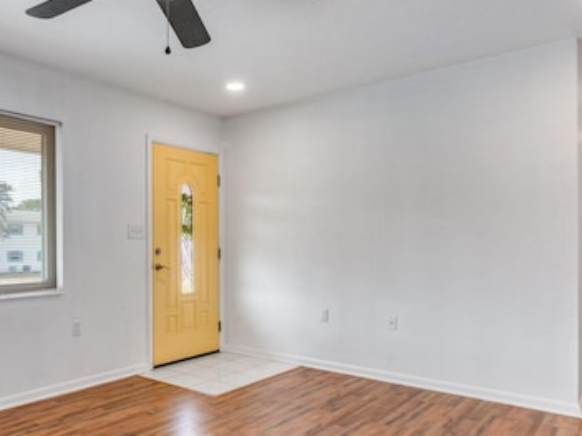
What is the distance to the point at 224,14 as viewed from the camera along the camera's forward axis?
3.13m

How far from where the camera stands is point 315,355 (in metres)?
4.82

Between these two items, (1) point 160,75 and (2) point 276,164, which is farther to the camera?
(2) point 276,164

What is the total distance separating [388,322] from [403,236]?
741 millimetres

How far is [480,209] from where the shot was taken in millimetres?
4143

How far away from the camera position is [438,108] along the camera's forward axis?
14.3ft

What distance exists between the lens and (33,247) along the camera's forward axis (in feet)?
12.3

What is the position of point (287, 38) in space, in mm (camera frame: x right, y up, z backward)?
(-48, 1180, -3571)

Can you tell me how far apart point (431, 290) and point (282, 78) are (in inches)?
83.4

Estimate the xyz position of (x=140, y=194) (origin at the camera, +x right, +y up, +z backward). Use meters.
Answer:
(-1.39, 0.21, -4.55)

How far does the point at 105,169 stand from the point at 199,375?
78.3 inches

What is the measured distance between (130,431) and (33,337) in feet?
3.87

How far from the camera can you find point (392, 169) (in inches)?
178

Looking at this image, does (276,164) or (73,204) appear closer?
(73,204)

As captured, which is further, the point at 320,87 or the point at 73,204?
the point at 320,87

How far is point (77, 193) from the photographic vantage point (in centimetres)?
397

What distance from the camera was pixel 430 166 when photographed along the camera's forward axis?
436 centimetres

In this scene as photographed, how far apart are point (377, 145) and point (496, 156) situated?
94 centimetres

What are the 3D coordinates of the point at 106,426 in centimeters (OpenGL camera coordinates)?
(-119, -135, -305)

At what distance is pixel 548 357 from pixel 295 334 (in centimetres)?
209

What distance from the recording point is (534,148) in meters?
3.96
